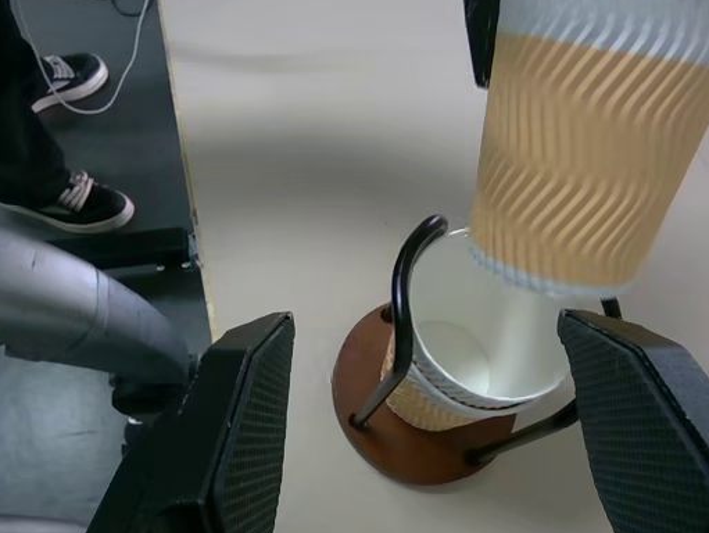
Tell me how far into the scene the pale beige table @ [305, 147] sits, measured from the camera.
About 38 cm
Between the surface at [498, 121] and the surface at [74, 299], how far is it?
About 41 cm
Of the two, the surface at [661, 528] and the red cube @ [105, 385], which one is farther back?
Not found
